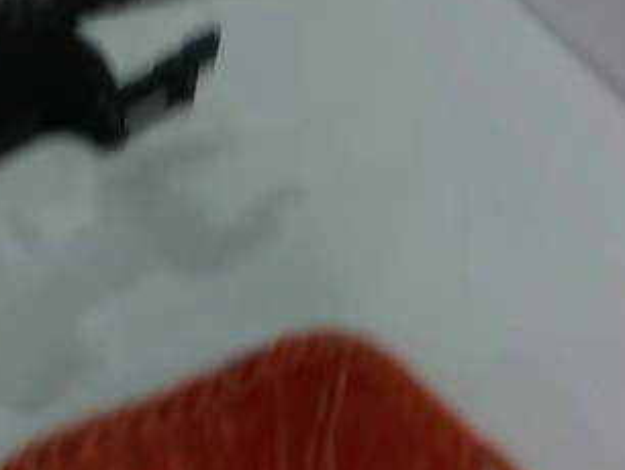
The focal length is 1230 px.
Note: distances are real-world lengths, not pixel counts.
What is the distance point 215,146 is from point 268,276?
10.4 cm

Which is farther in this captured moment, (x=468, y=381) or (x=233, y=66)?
(x=233, y=66)

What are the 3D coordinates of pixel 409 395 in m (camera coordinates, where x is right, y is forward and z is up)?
(0.036, 0.466, -0.060)

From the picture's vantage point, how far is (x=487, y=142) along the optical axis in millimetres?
699

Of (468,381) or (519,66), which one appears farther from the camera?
(519,66)

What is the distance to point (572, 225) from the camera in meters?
0.654

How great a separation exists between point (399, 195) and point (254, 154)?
0.084m

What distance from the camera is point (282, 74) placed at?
28.98 inches

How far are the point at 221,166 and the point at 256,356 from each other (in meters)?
0.224

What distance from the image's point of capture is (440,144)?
69.6 cm

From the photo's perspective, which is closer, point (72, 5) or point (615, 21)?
point (72, 5)

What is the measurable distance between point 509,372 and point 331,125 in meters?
0.193

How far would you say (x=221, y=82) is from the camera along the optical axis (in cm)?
72.9

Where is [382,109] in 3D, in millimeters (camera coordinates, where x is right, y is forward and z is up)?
(40, 716, 72)

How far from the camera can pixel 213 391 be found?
0.466m

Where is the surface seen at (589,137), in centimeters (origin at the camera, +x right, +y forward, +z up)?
(15.4, 70.5, 5.4)

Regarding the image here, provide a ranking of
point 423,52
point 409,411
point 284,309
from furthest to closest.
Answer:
point 423,52, point 284,309, point 409,411

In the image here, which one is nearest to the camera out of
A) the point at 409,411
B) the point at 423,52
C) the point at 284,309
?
the point at 409,411

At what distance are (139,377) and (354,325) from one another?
0.350 feet

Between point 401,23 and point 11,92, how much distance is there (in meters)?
0.356

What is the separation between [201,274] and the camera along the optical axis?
61.8 centimetres

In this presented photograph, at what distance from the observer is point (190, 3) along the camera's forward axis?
2.570 ft

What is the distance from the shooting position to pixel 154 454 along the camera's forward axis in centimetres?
45.9
